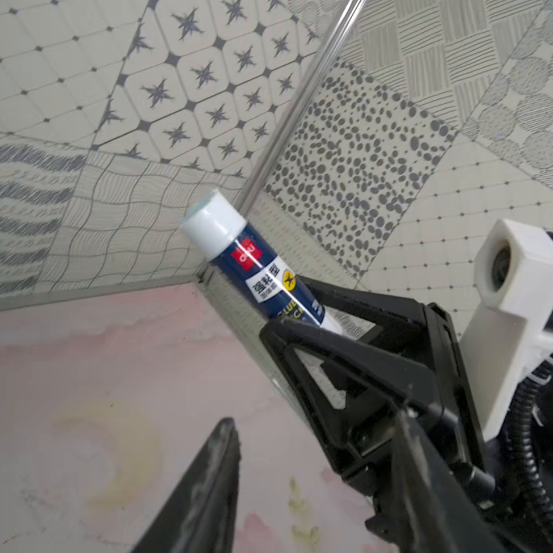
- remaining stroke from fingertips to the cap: 8.1 centimetres
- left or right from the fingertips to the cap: left
